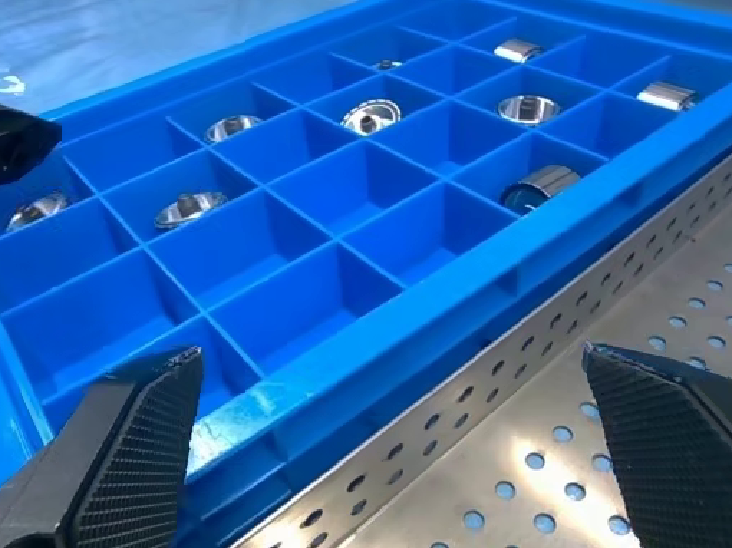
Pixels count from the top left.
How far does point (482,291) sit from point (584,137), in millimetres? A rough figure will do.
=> 164 mm
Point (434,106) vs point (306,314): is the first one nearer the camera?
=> nope
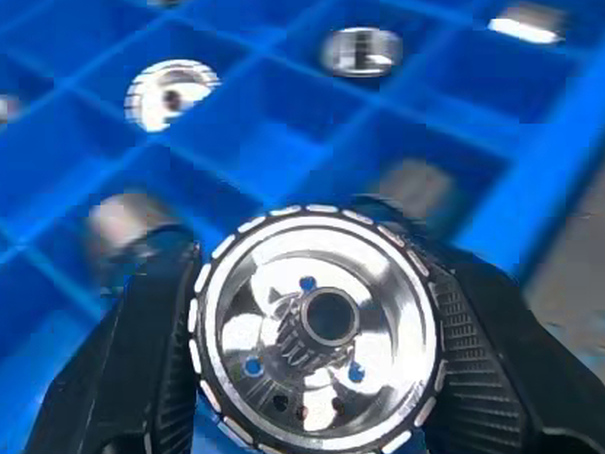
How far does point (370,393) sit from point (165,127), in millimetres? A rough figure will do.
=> 141 mm
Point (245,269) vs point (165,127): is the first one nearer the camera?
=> yep
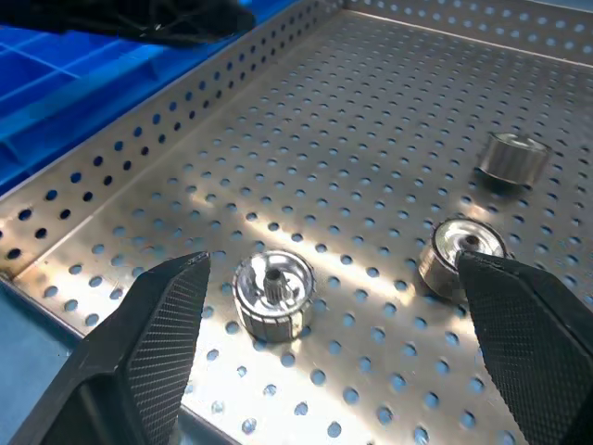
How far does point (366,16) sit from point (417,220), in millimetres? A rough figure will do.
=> 297 mm
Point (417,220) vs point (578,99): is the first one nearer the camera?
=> yep
